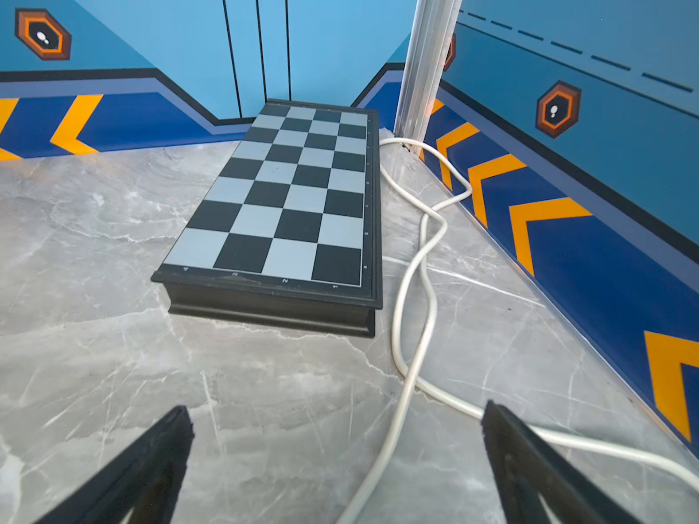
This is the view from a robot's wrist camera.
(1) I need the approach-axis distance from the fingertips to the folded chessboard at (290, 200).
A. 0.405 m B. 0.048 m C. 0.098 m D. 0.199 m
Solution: D. 0.199 m
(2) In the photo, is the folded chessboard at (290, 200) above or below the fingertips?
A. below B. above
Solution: B. above
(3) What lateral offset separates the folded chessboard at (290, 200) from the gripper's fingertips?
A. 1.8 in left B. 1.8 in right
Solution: A. 1.8 in left
